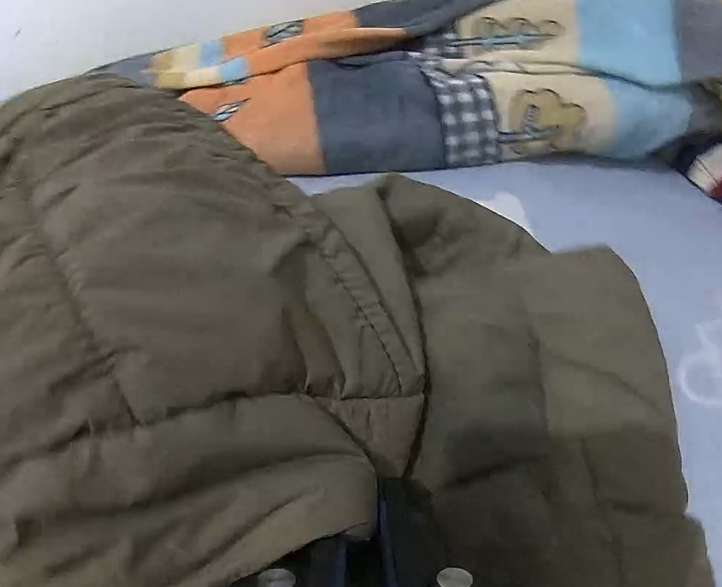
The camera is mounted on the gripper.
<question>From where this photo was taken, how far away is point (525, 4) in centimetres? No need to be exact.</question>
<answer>44 centimetres or so.</answer>
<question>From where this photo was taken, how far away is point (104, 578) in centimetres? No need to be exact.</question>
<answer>9 centimetres or so.</answer>
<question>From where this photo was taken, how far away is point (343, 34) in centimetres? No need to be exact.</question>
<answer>48 centimetres or so.</answer>
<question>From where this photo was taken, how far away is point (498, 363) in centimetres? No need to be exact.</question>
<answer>18 centimetres or so.</answer>
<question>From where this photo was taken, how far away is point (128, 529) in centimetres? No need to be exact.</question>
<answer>10 centimetres or so.</answer>
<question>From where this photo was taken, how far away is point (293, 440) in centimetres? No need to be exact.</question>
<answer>12 centimetres or so.</answer>
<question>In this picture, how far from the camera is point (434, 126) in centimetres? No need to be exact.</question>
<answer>It's roughly 40 centimetres from the lens.</answer>
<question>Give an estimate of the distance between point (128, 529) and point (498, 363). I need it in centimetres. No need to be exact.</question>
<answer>approx 15 centimetres</answer>
